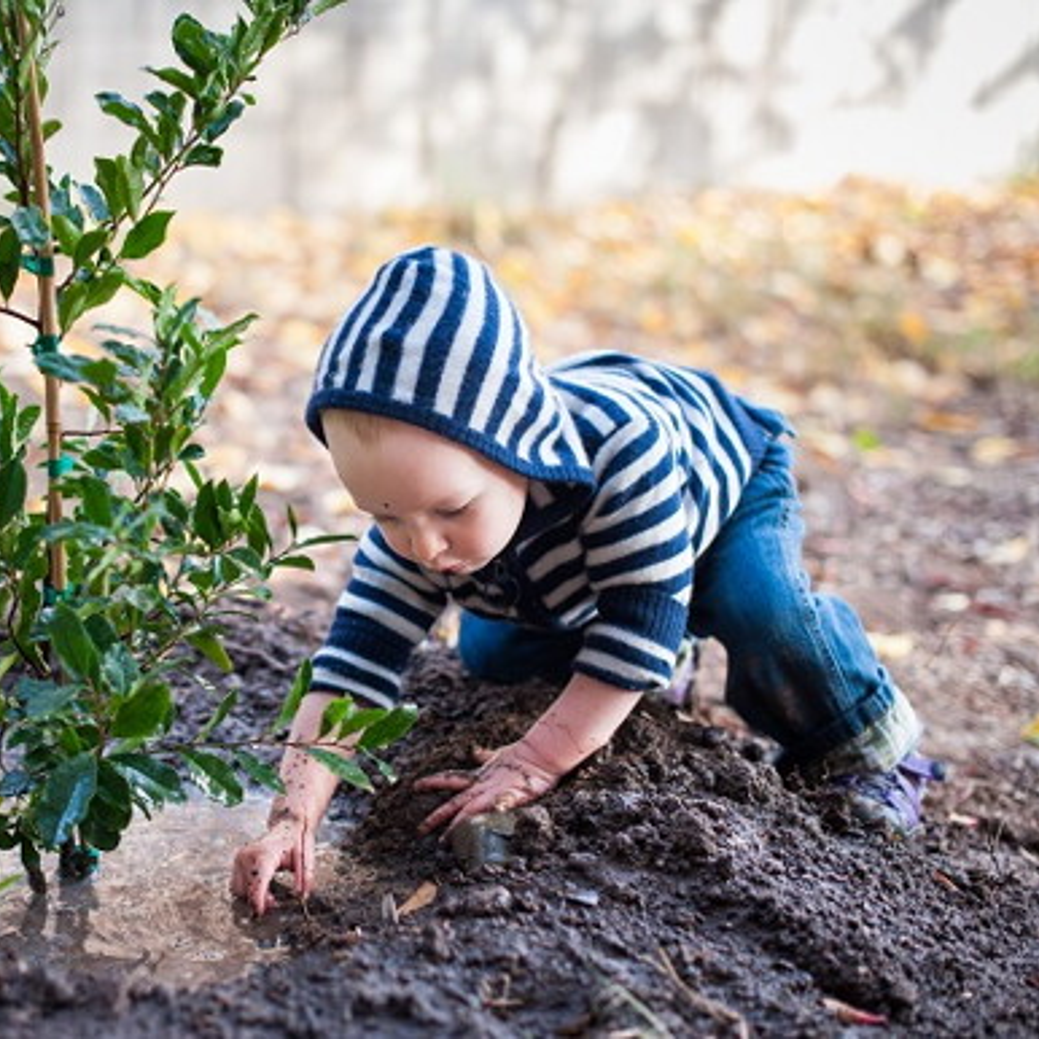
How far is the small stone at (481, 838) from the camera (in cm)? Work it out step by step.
Edge pixels: (447, 834), (514, 834)
Physical span ≈ 9.3 cm
Apparent span = 514 − 447 = 67 px
Focal length ≈ 1810 px
Depth = focal length × physical span ÷ apparent span = 1810 × 9.3 ÷ 67 = 251.2 cm
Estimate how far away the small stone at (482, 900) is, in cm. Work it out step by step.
Edge pixels: (442, 900), (516, 900)
Physical span ≈ 9.6 cm
Apparent span = 516 − 442 = 74 px
Depth = focal length × physical span ÷ apparent span = 1810 × 9.6 ÷ 74 = 234.8 cm
